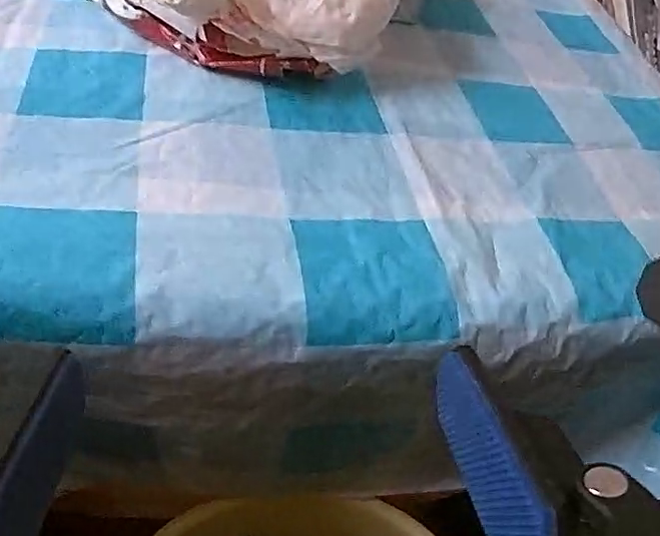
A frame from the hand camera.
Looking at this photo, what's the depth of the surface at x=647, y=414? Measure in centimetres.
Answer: 32.6 cm
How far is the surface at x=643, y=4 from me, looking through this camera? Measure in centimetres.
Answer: 99.2 cm
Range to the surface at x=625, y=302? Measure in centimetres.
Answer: 24.9 cm
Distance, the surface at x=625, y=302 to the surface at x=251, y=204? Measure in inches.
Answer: 6.5 in
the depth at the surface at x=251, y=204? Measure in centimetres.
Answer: 23.6 cm
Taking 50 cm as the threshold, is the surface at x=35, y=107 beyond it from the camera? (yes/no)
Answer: No
